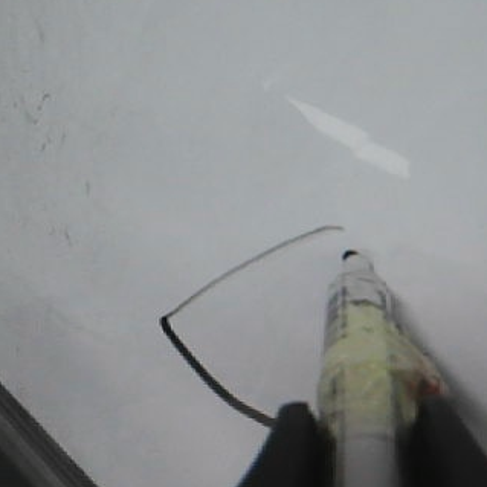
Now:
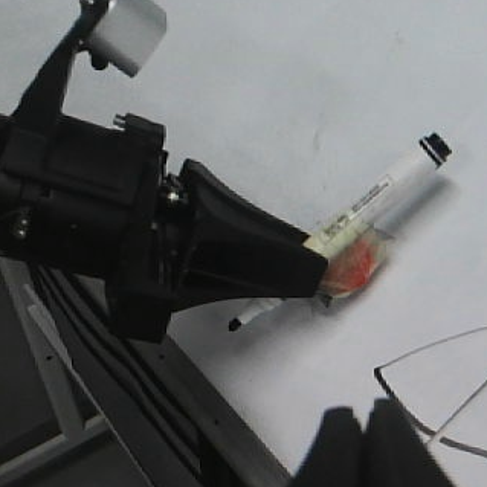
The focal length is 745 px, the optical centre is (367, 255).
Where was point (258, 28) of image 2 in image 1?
out of view
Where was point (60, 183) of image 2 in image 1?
moved
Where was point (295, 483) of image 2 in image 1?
on the gripper
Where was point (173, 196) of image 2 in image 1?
moved
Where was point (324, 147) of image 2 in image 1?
out of view
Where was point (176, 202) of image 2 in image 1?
moved
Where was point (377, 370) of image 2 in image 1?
[164, 320]
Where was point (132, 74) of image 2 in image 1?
moved
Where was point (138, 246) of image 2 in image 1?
moved
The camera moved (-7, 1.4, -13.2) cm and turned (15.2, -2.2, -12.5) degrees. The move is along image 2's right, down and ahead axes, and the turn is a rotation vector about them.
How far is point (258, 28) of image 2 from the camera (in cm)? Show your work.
In image 1: out of view, so can't triangulate
Depth ≈ 48.7 cm
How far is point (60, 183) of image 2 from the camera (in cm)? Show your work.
In image 1: it moved, so can't triangulate
Depth ≈ 28.2 cm
